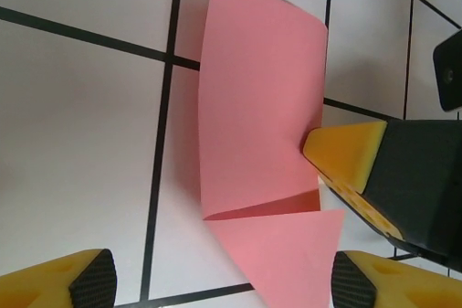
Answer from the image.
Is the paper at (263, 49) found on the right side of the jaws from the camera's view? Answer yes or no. yes
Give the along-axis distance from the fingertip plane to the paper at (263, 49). Along the tool axis, the paper at (263, 49) sits beyond the tool tip by 4 in.
